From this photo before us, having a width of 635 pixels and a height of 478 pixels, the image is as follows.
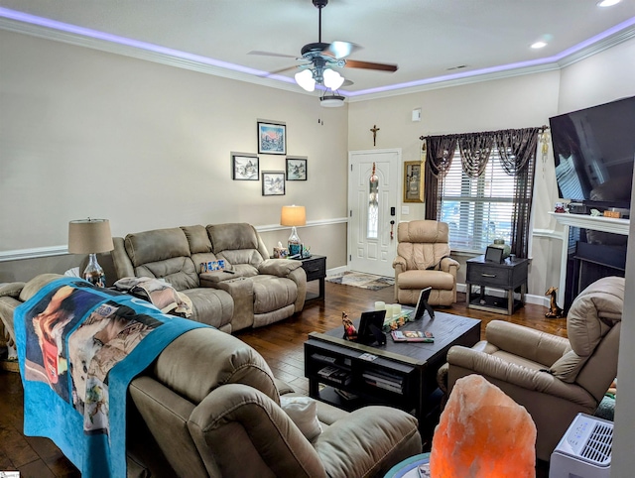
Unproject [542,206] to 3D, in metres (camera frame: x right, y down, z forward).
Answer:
(2.79, -0.40, 5.32)

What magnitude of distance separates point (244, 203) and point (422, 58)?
111 inches

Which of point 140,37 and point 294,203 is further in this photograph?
point 294,203

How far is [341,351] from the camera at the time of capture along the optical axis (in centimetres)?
283

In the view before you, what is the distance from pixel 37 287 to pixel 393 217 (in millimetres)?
5273

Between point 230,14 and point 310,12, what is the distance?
0.68 m

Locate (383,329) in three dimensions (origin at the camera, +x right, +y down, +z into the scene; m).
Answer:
(0.48, 0.67, 3.15)

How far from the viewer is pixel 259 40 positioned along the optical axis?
14.1 ft

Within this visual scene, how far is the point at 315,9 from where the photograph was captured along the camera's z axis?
352 cm

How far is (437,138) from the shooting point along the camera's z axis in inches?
237

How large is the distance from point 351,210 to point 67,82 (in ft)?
14.7

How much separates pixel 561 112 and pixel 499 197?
47.7 inches

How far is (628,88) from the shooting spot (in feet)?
13.1

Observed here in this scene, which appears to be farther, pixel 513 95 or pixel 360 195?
pixel 360 195

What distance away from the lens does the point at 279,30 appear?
400 centimetres

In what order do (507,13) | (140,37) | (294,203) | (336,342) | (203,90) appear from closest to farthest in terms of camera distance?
(336,342)
(507,13)
(140,37)
(203,90)
(294,203)

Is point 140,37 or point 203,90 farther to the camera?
point 203,90

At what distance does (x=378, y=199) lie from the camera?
22.7 feet

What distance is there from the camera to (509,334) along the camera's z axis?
2836 mm

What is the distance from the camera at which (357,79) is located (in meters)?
5.93

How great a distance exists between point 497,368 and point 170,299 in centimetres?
242

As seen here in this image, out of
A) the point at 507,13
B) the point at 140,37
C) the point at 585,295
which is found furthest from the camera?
the point at 140,37

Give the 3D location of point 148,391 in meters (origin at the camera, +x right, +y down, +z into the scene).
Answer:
(-0.51, 0.46, 1.30)
